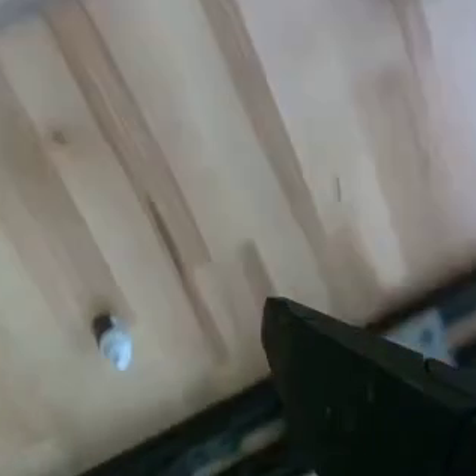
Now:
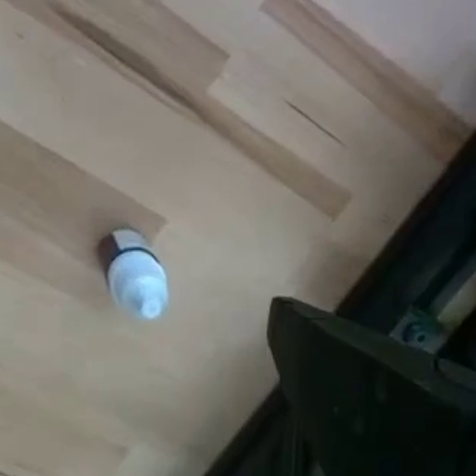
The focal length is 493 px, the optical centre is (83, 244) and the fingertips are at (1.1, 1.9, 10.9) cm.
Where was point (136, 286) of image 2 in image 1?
[118, 350]
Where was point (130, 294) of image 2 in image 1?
[114, 353]
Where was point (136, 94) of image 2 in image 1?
[160, 253]
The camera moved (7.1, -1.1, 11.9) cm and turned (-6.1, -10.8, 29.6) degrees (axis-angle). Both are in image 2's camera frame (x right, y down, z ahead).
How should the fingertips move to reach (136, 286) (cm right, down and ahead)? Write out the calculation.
In image 1: (118, 350)
Lens distortion: small
Corrected for the turn = (118, 350) rotated by (6.1, 10.8, -29.6) degrees = (245, 246)
Parallax in x = 245 - 136 = 109 px
Pixels from centre = 245 - 83 = 162 px
Depth = (focal length * move right - pixels from centre * move ahead) / parallax = (493 * 7.1 - 162 * 11.9) / 109 = (3500.3 - 1927.8) / 109 = 1572.5 / 109 = 14.4 cm
Right of the camera = (x - centre x) * depth / focal length = (136 - 83) * 14.4 / 493 = 1.5 cm
Down from the camera = (y - centre y) * depth / focal length = (286 - 244) * 14.4 / 493 = 1.2 cm
From the fingertips = (right, down, depth) - fingertips = (1.5, 1.2, 14.4) - (1.1, 1.9, 10.9) = (0.4, -0.7, 3.5) cm
Would closing now pinch that exact spot? no
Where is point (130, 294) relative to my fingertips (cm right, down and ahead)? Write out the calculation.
In image 1: (114, 353)
Lens distortion: small
Corrected for the turn = (114, 353) rotated by (6.1, 10.8, -29.6) degrees = (243, 250)
Parallax in x = 243 - 130 = 113 px
Pixels from centre = 243 - 83 = 160 px
Depth = (focal length * move right - pixels from centre * move ahead) / parallax = (493 * 7.1 - 160 * 11.9) / 113 = (3500.3 - 1904) / 113 = 1596.3 / 113 = 14.1 cm
Right of the camera = (x - centre x) * depth / focal length = (130 - 83) * 14.1 / 493 = 1.3 cm
Down from the camera = (y - centre y) * depth / focal length = (294 - 244) * 14.1 / 493 = 1.4 cm
From the fingertips = (right, down, depth) - fingertips = (1.3, 1.4, 14.1) - (1.1, 1.9, 10.9) = (0.2, -0.5, 3.2) cm
Would closing now pinch that exact spot? no
